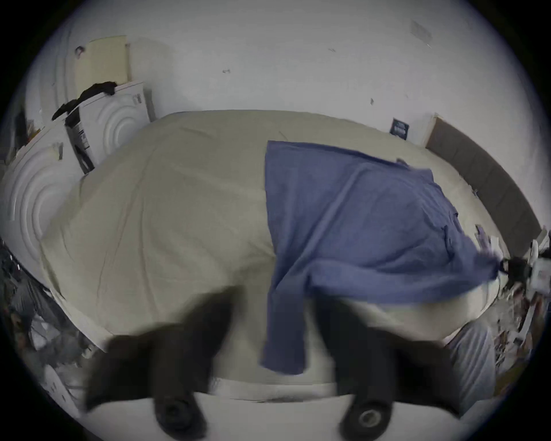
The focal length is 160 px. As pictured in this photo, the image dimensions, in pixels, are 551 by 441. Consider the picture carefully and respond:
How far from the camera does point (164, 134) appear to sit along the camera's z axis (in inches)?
20.01

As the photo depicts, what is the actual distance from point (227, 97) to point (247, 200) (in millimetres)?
1009

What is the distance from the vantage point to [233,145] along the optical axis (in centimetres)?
43.0

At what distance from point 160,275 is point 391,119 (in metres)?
1.47

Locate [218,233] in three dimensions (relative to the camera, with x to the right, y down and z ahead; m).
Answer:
(-0.089, 0.019, 0.243)

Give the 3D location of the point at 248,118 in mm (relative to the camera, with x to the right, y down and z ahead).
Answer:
(-122, -463, 634)

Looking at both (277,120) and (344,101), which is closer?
(277,120)

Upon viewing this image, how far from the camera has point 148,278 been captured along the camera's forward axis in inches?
7.27

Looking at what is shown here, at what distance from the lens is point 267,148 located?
42.0cm

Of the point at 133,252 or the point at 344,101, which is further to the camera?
the point at 344,101

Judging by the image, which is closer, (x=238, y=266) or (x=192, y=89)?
(x=238, y=266)

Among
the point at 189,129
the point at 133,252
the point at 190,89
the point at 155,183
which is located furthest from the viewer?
the point at 190,89

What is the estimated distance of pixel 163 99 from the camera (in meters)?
0.81

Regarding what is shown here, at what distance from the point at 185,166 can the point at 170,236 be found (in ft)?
0.68

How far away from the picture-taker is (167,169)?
34.3 centimetres

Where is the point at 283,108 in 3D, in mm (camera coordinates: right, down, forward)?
(53, -744, 909)

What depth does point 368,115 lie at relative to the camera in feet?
2.85

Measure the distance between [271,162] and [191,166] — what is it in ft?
0.65

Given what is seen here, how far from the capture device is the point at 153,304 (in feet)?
0.53

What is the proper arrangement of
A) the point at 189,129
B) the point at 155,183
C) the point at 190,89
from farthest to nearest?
the point at 190,89 > the point at 189,129 > the point at 155,183

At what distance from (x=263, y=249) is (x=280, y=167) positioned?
20.8 centimetres

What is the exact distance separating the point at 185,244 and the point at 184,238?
0.01m

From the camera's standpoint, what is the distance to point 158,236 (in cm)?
22.8
